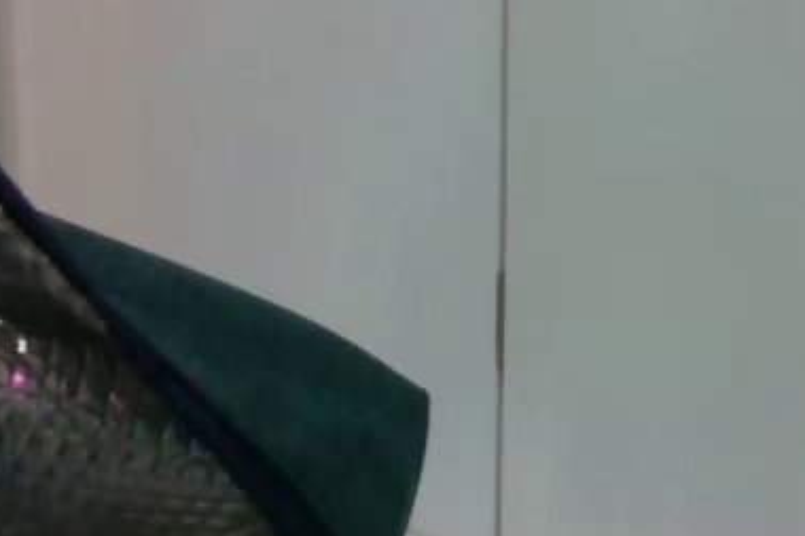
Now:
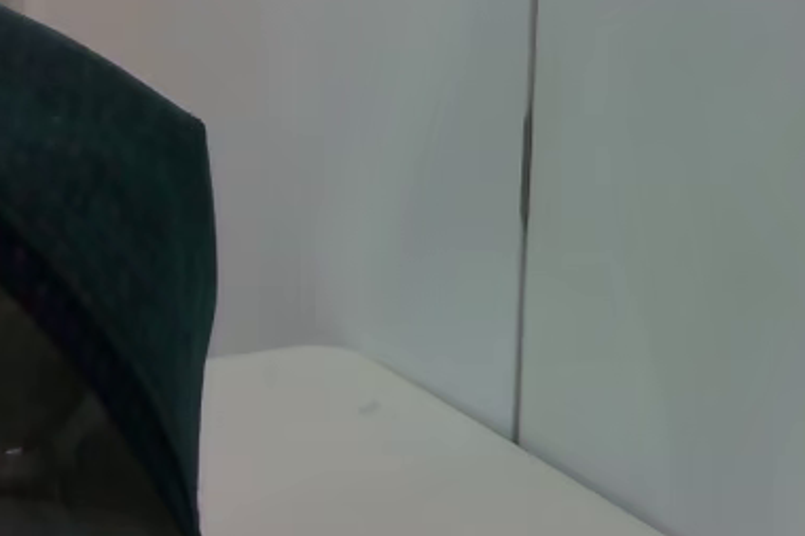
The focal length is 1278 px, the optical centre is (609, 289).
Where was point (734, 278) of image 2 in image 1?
[695, 418]
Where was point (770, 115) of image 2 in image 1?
[719, 268]
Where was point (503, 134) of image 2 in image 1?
[477, 288]
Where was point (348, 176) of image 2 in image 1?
[333, 330]
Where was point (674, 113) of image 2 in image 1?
[633, 267]
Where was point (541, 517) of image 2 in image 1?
out of view
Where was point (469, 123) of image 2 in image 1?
[446, 279]
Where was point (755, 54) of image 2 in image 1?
[702, 213]
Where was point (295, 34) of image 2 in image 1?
[281, 199]
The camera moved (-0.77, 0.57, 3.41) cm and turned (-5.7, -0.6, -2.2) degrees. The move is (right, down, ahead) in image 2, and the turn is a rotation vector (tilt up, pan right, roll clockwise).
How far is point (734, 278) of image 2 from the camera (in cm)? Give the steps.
Same point in image 1: (695, 418)
Lens distortion: small
Corrected for the turn = (695, 418) rotated by (5.7, 0.6, 2.2) degrees = (705, 294)
Parallax in x = 705 - 734 = -29 px
Pixels from centre = 705 - 609 = 96 px
Depth = (focal length * move right - pixels from centre * move ahead) / parallax = (1278 * (-0.77) - 96 * 3.41) / (-29) = (-984.06 - 327.36) / (-29) = -1311.42 / (-29) = 45.2 cm
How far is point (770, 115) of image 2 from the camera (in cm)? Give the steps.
Same point in image 1: (719, 268)
Lens distortion: small
Corrected for the turn = (719, 268) rotated by (5.7, 0.6, 2.2) degrees = (736, 145)
Parallax in x = 736 - 770 = -34 px
Pixels from centre = 736 - 609 = 127 px
Depth = (focal length * move right - pixels from centre * move ahead) / parallax = (1278 * (-0.77) - 127 * 3.41) / (-34) = (-984.06 - 433.07) / (-34) = -1417.13 / (-34) = 41.7 cm
